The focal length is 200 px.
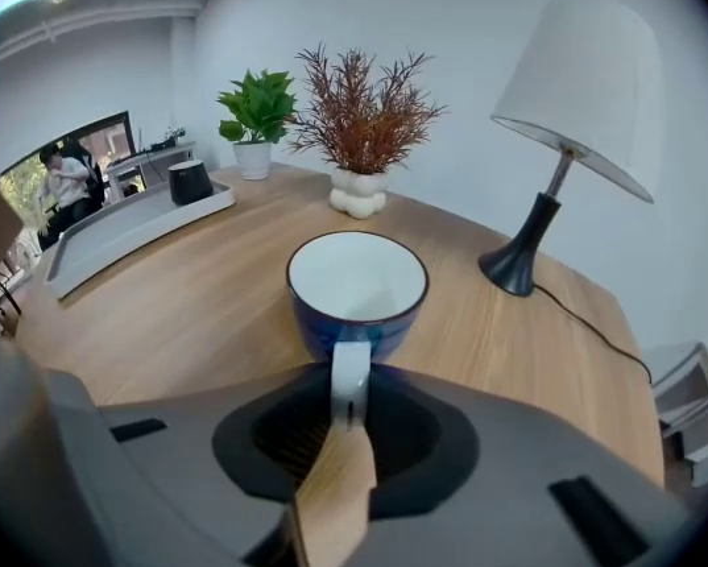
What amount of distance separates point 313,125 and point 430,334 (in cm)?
36.0

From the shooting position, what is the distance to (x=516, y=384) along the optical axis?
0.495 feet

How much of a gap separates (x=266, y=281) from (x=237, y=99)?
44.4 centimetres

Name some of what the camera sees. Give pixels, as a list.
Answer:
- blue cup (356, 280)

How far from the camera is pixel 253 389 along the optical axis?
0.07 m

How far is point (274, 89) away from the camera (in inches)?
13.27

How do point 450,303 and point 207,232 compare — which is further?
point 207,232

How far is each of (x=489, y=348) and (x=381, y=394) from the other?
15.4 centimetres

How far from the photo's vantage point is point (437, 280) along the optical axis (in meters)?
0.25

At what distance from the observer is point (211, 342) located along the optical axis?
0.15 meters

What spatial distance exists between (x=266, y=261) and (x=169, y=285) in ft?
0.42

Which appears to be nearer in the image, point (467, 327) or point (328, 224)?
point (467, 327)

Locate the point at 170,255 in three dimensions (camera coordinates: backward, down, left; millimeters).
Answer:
(-224, -36, 266)

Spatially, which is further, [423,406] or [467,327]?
[467,327]

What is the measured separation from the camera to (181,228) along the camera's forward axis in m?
0.27

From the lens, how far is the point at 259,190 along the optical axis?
408mm

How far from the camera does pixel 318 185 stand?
18.00 inches

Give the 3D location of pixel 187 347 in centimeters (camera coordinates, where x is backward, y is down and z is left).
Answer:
(-14.5, 6.1, 14.9)
